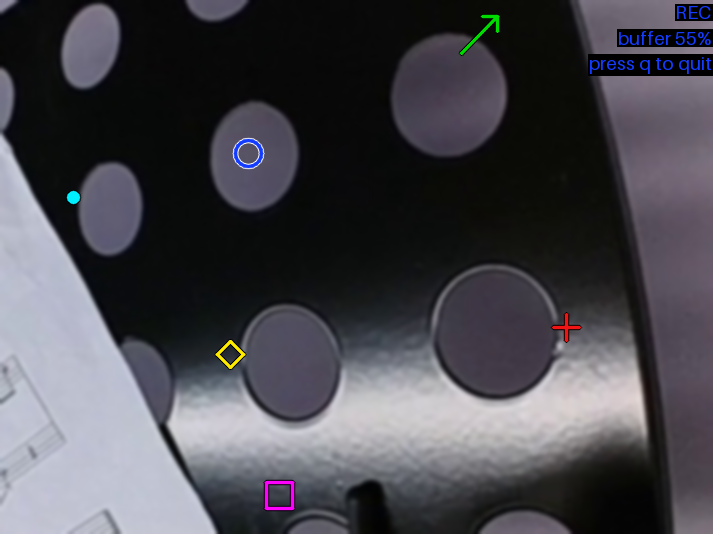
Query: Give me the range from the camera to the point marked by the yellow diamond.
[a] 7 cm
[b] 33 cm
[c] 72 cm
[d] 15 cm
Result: d
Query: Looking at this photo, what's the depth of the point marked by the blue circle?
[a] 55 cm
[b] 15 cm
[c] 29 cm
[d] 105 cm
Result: b
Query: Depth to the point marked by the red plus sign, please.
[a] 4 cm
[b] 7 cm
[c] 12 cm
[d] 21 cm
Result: c
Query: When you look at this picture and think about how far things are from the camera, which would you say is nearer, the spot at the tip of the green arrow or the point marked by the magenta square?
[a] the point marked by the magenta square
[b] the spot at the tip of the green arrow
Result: b
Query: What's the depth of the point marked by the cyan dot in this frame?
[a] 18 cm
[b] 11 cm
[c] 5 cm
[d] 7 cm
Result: a
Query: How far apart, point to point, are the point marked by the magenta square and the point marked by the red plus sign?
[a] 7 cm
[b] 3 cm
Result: a
